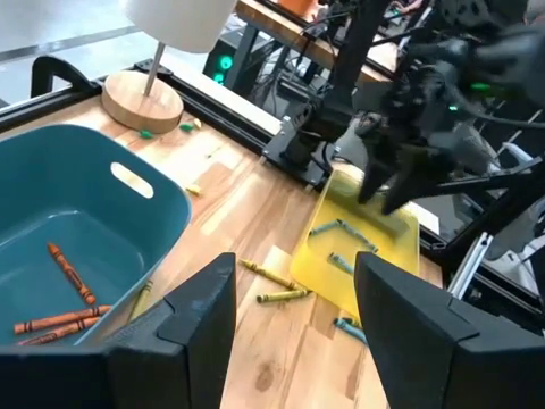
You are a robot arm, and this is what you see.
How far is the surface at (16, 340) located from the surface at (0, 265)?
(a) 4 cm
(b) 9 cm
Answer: b
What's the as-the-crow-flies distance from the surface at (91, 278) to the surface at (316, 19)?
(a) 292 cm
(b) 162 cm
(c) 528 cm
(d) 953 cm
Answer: b
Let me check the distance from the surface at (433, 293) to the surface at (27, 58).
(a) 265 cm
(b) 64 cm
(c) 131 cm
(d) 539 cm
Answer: a
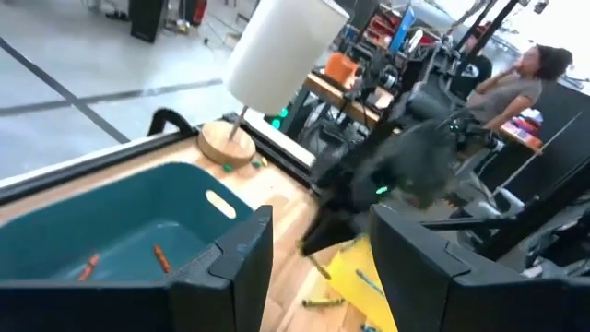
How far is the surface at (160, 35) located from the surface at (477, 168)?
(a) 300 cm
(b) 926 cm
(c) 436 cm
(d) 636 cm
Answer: c
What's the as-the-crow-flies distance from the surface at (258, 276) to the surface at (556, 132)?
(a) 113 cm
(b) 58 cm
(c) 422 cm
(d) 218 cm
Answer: c
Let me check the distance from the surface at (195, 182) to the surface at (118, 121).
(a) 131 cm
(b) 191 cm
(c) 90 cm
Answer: b
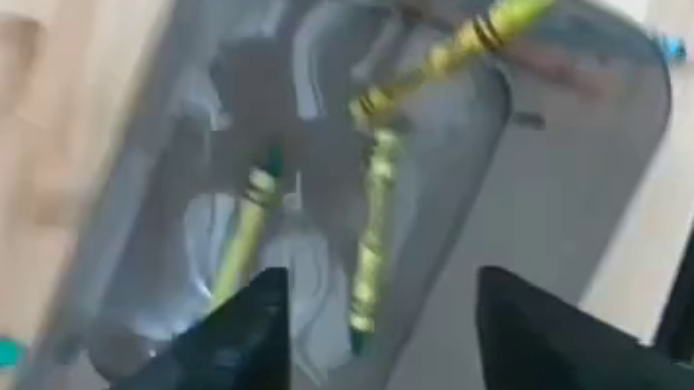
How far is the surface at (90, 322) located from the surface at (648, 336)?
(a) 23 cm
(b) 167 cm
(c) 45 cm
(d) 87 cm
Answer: a
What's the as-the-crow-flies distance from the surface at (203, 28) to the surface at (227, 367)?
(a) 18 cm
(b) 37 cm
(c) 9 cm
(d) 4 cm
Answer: a
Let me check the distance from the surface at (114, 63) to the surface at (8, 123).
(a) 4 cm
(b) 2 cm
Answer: a
